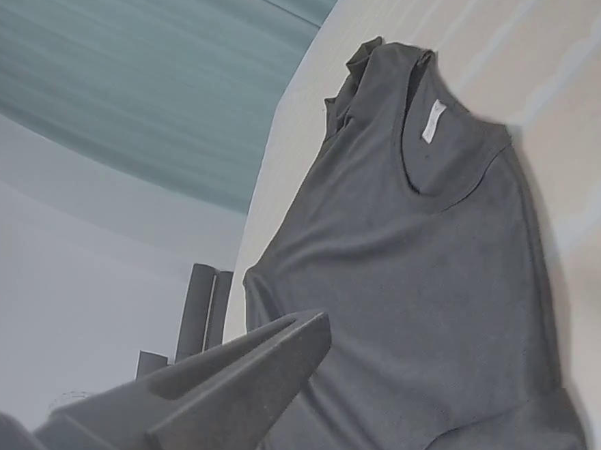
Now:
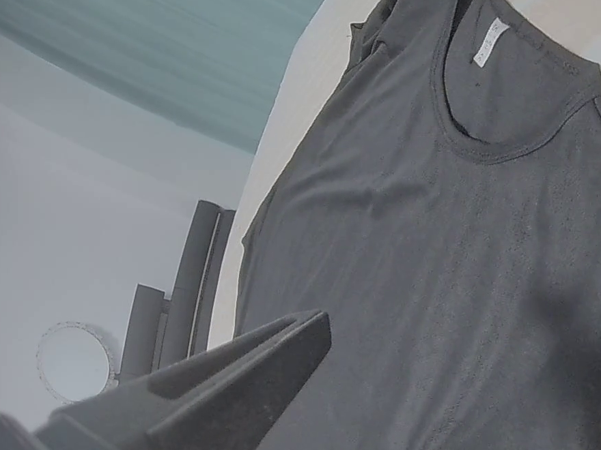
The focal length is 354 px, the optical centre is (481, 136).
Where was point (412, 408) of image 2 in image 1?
[399, 410]
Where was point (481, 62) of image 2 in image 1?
[428, 139]
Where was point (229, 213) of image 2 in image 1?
[226, 275]
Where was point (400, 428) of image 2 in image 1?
[392, 428]
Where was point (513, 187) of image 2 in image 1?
[455, 236]
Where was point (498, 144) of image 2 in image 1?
[444, 204]
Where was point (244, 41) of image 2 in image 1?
[226, 105]
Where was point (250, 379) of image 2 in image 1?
on the gripper
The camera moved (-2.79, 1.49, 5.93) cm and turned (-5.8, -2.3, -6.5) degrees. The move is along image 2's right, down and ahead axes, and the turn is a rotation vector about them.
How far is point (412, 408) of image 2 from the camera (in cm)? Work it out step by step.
Same point in image 1: (399, 410)
Lens distortion: too large to triangulate
Estimated depth ≈ 13.9 cm
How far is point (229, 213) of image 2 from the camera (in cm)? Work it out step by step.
Same point in image 1: (226, 275)
Lens distortion: too large to triangulate
Estimated depth ≈ 206.0 cm
